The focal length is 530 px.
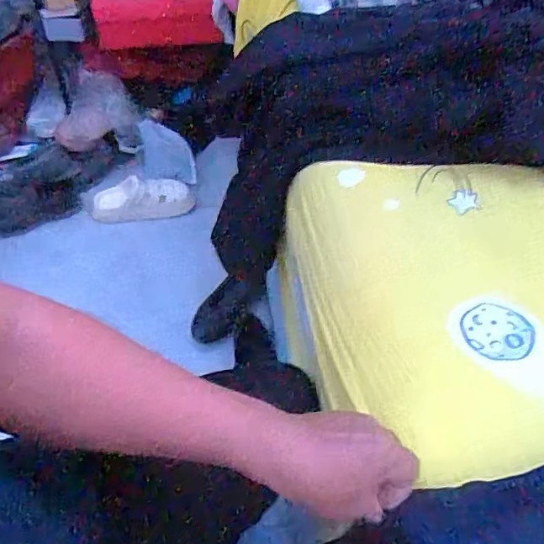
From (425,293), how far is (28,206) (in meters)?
1.215

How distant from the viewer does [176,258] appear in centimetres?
137.7

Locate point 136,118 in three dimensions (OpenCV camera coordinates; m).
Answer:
(-0.371, -0.422, 1.415)

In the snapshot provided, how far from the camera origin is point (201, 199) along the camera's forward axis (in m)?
1.390

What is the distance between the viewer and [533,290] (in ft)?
1.887

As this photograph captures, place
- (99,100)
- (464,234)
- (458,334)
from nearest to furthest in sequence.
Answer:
(458,334) < (464,234) < (99,100)

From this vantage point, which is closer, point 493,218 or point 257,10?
point 493,218

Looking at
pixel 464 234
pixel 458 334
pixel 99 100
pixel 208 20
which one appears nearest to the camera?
pixel 458 334

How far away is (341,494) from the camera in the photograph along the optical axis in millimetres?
421

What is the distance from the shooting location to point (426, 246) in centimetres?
61.3

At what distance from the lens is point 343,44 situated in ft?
2.818

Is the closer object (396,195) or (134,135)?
(396,195)

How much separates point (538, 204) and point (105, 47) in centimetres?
112.6

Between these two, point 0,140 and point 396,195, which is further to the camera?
point 0,140

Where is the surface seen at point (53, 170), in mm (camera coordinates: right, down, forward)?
(-617, -287, 1463)

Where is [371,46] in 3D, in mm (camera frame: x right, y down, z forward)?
(164, -371, 851)

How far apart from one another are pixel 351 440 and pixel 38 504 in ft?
0.736

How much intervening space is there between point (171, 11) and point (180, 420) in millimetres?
1151

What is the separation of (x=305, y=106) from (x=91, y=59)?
662 mm

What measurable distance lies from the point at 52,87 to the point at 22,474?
51.42 inches

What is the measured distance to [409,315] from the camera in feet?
1.907

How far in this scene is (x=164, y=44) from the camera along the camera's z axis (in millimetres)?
1300

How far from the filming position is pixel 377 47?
2.792ft
